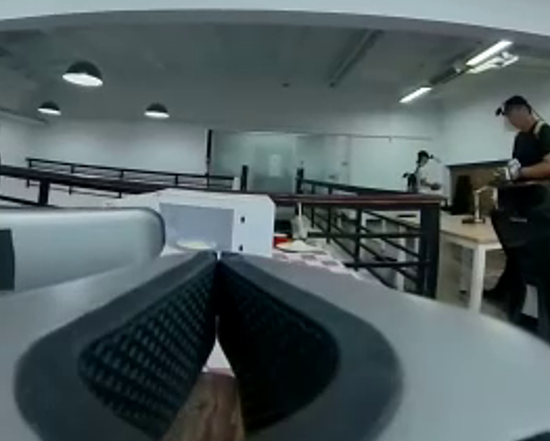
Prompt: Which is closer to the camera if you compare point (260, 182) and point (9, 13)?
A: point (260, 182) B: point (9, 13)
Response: B

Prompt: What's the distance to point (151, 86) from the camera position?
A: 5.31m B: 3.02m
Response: A

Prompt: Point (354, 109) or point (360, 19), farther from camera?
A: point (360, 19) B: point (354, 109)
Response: B

